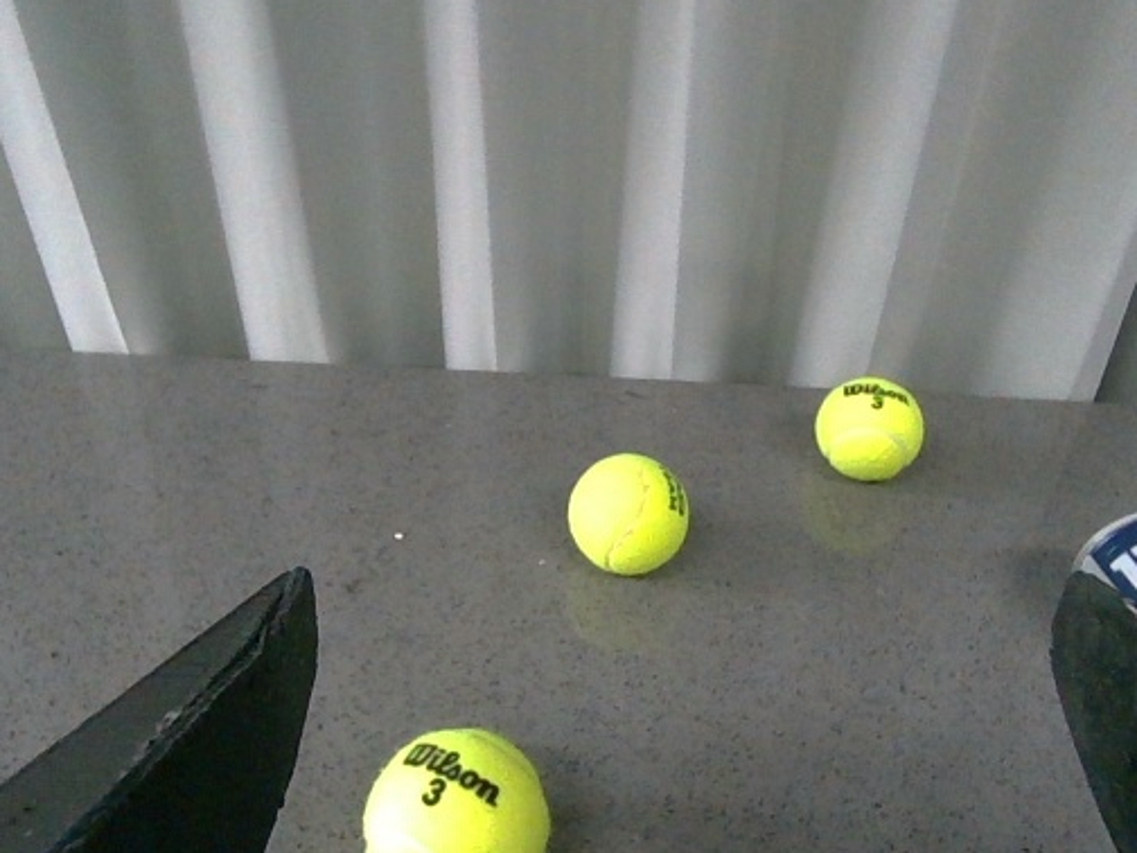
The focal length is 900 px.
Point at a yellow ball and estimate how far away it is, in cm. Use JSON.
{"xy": [456, 818], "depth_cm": 31.2}
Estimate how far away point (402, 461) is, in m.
0.59
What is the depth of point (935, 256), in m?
0.66
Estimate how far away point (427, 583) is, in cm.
49.7
